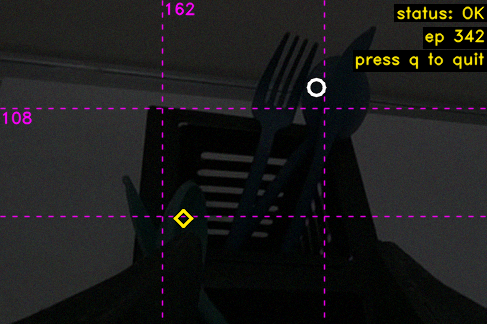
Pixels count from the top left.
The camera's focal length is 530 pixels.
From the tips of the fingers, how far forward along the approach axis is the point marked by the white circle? Around 126 mm to go.
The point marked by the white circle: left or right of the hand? Right, that's it.
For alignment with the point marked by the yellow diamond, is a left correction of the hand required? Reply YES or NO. YES
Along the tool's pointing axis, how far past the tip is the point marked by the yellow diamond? Approximately 22 mm.
